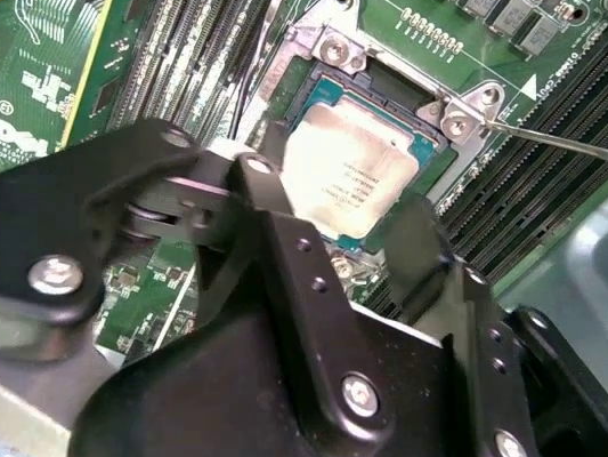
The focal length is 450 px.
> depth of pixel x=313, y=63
I'd say 14.1 cm.
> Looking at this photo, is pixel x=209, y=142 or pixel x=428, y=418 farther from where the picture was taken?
Looks like pixel x=209, y=142.
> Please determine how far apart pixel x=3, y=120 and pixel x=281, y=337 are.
Straight line: 14.3 cm.
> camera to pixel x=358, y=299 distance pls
Its depth is about 19.7 cm.
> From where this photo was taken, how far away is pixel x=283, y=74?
Maybe 14.3 cm.
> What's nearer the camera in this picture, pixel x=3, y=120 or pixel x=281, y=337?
Pixel x=281, y=337 is in front.
